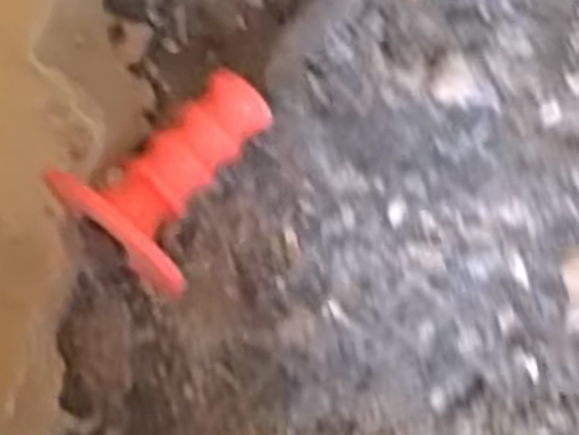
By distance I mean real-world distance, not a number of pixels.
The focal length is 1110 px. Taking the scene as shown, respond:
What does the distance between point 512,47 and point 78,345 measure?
249 mm

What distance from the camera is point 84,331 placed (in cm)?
55.1

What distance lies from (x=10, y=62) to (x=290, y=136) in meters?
0.14

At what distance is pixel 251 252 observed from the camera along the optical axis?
548 millimetres

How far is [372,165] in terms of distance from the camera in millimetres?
540

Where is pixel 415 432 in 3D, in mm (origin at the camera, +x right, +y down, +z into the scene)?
(59, 98, 518)

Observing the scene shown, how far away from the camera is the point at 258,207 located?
1.804 feet

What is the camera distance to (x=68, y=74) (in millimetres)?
577

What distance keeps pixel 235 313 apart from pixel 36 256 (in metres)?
0.10

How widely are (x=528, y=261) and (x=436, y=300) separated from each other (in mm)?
47

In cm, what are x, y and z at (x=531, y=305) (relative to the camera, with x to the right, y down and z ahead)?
(11.2, 4.1, 51.2)

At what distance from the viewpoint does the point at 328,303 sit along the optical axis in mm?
536

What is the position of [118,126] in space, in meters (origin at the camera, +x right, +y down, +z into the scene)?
(-0.081, -0.045, 0.564)

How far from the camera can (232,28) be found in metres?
0.57

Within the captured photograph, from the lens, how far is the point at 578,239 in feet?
1.68

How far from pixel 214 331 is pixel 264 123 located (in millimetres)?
100

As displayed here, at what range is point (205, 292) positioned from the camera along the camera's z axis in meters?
0.55
